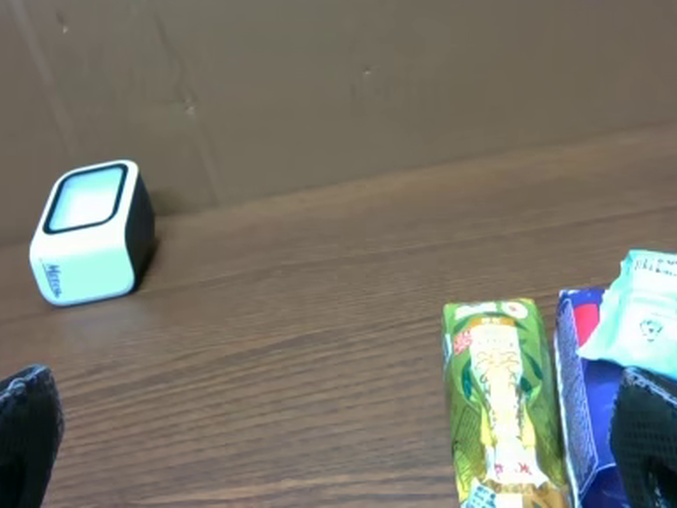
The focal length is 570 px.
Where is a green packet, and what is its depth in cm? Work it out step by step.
Location: (500, 382)
Edges: (449, 412), (554, 400)
Size in the image = √((554 - 449)² + (412 - 400)²) = 106 px
Physical size ≈ 5.1 cm
Distance from the camera = focal length × physical size / size in the image = 570 × 5.1 / 106 = 27.4 cm
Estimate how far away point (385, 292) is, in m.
0.435
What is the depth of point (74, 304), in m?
0.517
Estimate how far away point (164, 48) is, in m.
0.594
